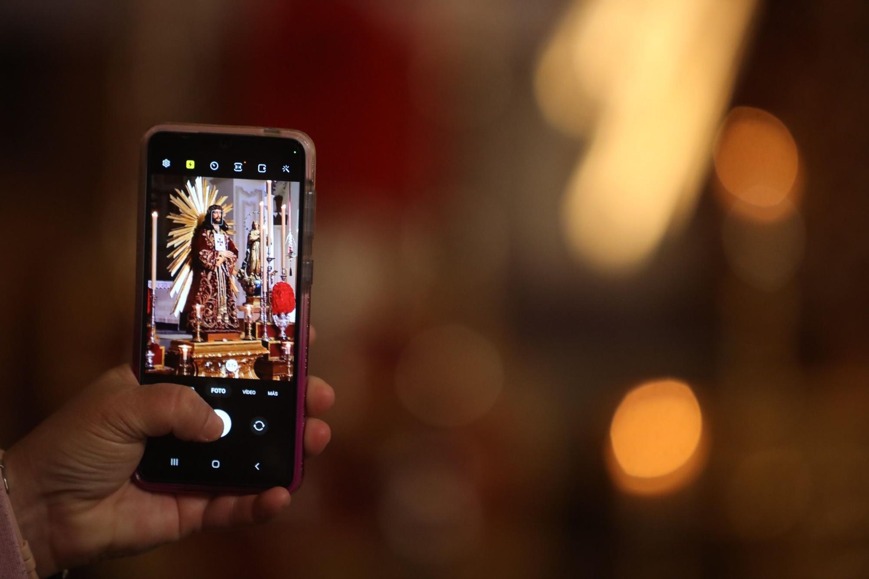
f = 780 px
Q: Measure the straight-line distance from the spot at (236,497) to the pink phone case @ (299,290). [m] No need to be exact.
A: About 0.10 meters
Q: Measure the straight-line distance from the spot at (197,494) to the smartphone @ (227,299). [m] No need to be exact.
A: About 0.09 meters
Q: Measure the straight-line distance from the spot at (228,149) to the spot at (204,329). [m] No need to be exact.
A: About 0.08 meters
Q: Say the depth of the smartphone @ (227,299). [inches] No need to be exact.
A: About 14 inches
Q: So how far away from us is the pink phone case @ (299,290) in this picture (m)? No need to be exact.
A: About 0.36 meters
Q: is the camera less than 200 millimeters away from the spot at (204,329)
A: No
